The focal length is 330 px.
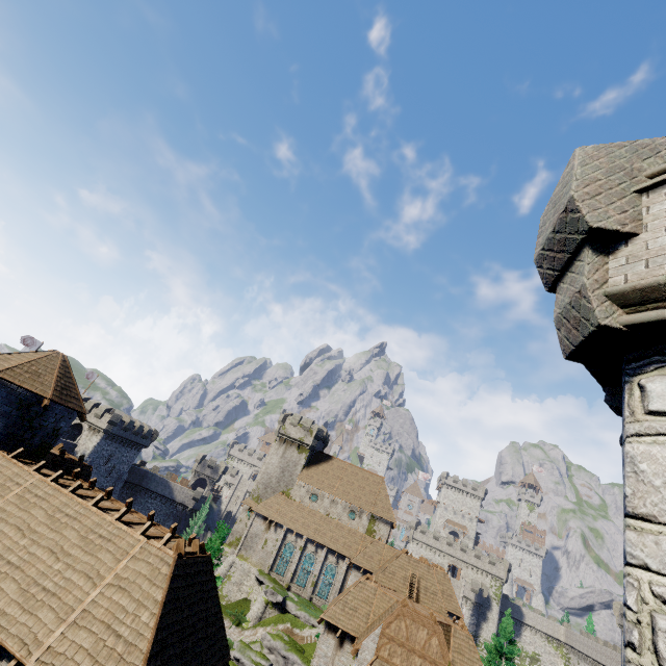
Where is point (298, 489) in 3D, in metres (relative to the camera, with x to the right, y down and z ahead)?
(-5.26, 23.62, 50.22)

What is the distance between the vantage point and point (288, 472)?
51.6m

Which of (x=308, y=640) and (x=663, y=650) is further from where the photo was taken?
(x=308, y=640)

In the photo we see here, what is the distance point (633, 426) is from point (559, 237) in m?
2.79

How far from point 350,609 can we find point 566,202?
31723mm

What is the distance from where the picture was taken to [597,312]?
3.88m

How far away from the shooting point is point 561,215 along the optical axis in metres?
4.87

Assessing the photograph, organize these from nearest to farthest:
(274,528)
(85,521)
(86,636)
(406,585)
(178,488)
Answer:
(86,636) → (85,521) → (406,585) → (274,528) → (178,488)

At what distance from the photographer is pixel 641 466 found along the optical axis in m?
3.30

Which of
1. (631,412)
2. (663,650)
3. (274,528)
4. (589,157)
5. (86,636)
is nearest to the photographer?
(663,650)

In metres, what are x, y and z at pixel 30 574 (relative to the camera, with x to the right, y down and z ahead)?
(-10.05, 8.04, 11.07)

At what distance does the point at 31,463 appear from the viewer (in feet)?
52.0

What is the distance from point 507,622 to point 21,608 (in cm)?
3934

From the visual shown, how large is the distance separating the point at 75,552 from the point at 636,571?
15833 millimetres

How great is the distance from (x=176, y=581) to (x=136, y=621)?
5.19 ft

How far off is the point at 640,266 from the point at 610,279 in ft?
0.97

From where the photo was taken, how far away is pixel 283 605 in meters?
37.1

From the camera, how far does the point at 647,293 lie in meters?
3.67

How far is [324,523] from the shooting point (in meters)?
45.6

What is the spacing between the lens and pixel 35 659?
9344 mm

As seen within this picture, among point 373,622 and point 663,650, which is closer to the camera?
point 663,650

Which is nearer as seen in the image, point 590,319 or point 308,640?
point 590,319

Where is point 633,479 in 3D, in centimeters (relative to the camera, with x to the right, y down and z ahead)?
(299, 146, 331)
